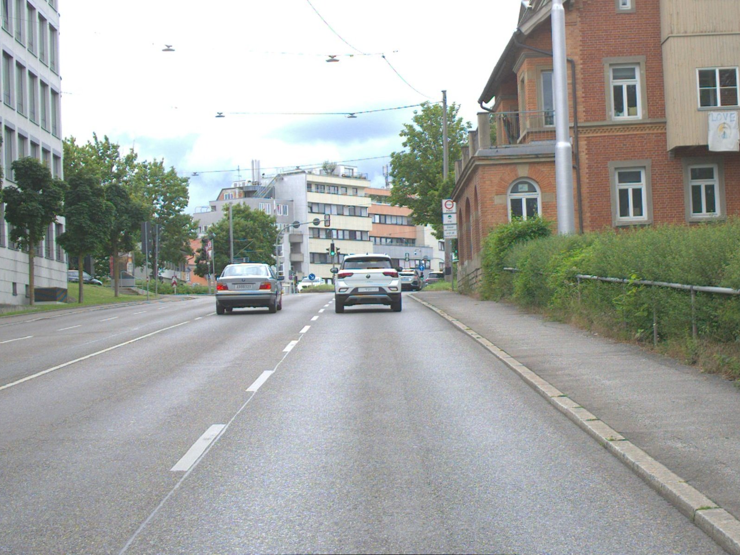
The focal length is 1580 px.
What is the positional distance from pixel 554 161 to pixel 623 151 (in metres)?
2.23

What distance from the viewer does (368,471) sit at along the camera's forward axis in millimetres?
10980

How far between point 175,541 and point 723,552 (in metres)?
2.84

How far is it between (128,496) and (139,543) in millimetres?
1606

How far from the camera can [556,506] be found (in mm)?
9548

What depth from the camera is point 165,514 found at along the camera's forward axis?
30.2 ft

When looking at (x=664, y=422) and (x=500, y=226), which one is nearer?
(x=664, y=422)

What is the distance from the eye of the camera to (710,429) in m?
12.4

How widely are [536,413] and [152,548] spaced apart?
23.1 ft

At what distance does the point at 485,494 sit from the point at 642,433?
9.21 feet

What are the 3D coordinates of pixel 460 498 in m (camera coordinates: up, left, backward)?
(-1.36, -0.56, -9.83)

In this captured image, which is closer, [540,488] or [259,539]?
[259,539]

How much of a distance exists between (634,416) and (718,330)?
501 cm

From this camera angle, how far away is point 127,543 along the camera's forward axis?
27.4ft

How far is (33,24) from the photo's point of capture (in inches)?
3011

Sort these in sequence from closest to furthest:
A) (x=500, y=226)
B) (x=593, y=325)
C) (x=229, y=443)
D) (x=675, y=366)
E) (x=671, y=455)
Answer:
(x=671, y=455) → (x=229, y=443) → (x=675, y=366) → (x=593, y=325) → (x=500, y=226)

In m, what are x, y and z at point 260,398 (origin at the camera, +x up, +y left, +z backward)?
(-1.26, 1.15, -16.57)

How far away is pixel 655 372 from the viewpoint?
1767cm

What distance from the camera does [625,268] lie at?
24.4 m

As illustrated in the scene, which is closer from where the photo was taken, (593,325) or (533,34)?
(593,325)

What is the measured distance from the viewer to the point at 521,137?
2294 inches

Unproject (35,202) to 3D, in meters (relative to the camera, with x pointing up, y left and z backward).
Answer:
(3.01, 13.56, -64.29)

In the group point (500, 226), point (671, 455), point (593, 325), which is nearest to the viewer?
point (671, 455)
